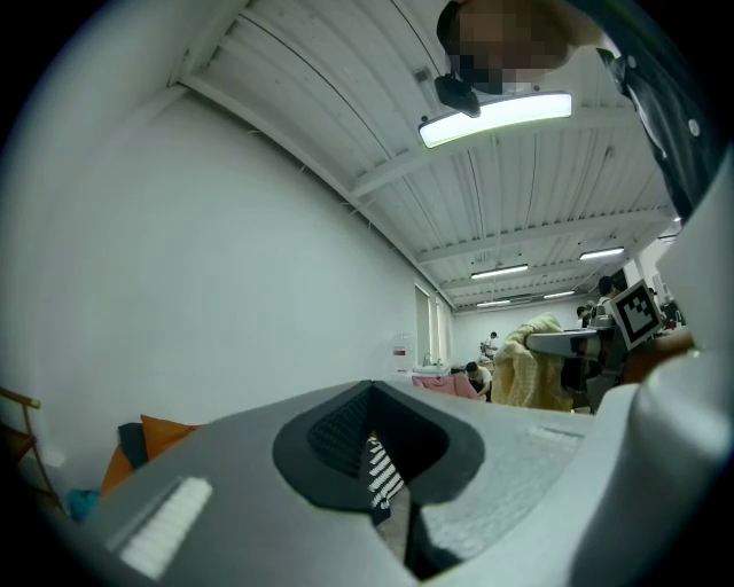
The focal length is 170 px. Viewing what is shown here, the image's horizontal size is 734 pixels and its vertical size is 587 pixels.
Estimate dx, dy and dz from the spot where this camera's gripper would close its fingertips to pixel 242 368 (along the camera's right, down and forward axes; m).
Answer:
(-0.741, 0.380, 0.724)

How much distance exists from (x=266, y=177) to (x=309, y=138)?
22.17 inches

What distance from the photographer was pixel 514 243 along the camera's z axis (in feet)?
7.126

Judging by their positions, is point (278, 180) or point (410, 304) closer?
point (278, 180)

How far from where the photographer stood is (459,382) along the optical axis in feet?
5.174

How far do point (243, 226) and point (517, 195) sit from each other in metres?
2.865

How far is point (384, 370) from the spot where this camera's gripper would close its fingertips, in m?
2.108

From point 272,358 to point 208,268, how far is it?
66.7 cm

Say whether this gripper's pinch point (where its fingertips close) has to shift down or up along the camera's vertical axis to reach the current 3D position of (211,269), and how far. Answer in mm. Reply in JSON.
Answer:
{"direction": "up", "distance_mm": 192}

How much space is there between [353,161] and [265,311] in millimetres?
1594

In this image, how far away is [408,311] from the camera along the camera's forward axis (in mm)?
2829

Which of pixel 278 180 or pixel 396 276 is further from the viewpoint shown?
pixel 396 276

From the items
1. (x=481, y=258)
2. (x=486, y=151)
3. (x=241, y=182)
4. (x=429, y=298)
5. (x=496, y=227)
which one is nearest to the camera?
(x=241, y=182)

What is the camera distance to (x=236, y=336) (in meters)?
0.847

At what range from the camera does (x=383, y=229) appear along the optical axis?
2214mm

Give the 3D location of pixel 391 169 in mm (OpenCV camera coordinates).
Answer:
(215, -1163, 1391)

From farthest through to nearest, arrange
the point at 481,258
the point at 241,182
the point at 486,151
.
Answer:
the point at 481,258, the point at 486,151, the point at 241,182

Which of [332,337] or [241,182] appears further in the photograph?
[332,337]

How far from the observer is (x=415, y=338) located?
117.86 inches

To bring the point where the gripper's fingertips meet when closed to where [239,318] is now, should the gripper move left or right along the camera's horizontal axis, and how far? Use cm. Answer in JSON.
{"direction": "left", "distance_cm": 77.0}

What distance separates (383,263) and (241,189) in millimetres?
1836

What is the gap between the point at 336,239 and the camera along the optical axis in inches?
66.43

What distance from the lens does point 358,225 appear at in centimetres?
203.0

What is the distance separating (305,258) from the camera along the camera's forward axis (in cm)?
134.6

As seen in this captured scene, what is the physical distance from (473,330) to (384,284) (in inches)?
156.63

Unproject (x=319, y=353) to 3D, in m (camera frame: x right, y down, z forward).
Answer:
(-0.390, 0.473, 1.309)

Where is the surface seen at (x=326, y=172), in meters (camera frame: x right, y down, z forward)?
(-0.394, -1.143, 1.402)
